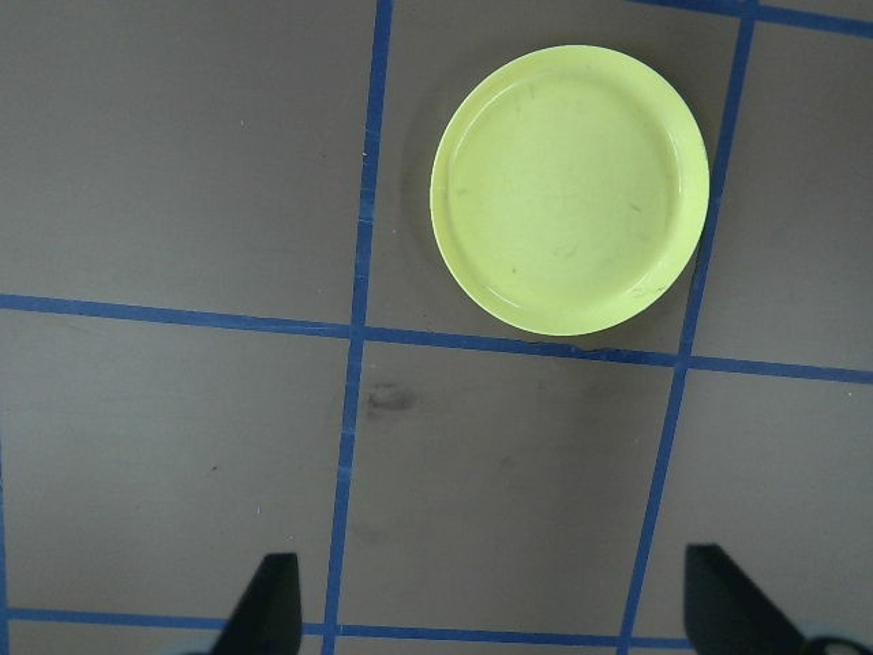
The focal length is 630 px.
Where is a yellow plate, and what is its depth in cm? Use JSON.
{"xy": [570, 190], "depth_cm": 42.4}
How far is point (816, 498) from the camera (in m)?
0.498
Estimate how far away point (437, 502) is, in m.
0.473
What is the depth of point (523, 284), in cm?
43.5
